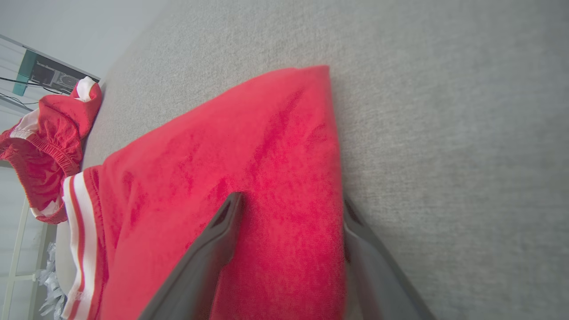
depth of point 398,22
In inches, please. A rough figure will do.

It's roughly 4 inches from the lens.

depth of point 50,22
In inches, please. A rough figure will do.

It's roughly 25 inches from the lens.

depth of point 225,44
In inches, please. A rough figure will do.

It's roughly 6 inches from the lens.

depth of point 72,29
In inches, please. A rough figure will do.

It's roughly 27 inches from the lens.

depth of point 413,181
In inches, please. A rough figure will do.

It's roughly 3 inches from the lens.

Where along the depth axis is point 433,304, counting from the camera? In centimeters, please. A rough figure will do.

Maybe 6 centimeters.

